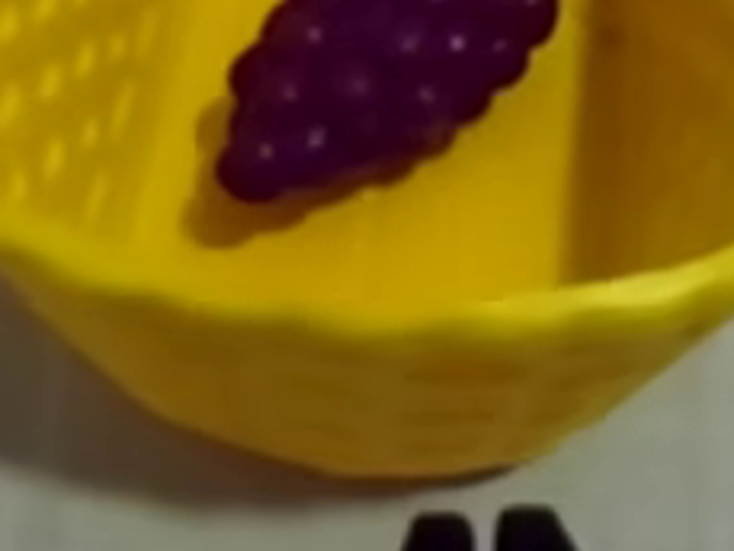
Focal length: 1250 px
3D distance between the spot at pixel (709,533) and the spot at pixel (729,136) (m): 0.100
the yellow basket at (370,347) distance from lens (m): 0.204
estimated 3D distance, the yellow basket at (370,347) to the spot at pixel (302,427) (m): 0.053
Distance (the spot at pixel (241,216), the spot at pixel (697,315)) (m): 0.163
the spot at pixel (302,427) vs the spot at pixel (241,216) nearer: spot at pixel (302,427)
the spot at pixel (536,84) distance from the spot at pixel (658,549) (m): 0.141
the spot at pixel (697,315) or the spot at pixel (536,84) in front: spot at pixel (697,315)
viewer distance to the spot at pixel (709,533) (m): 0.300
